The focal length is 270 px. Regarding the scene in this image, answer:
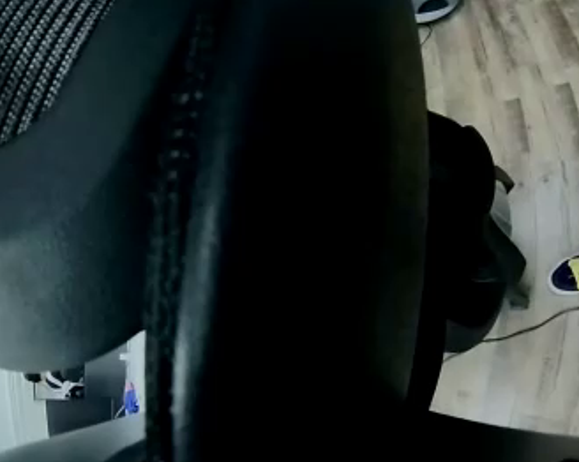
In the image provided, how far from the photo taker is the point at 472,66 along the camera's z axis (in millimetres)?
924

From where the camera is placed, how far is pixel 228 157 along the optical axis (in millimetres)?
65

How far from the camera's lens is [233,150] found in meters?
0.07

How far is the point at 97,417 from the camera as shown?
984 mm

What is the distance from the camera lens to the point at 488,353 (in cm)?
70.8

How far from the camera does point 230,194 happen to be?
6.4 cm

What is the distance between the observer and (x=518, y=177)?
747 mm

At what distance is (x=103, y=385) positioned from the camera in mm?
1128

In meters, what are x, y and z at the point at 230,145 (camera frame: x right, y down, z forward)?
(-0.015, -0.022, 0.066)

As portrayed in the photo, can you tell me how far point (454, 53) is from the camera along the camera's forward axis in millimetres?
996

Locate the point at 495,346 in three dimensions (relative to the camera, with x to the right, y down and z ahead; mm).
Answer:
(679, 359, 698)
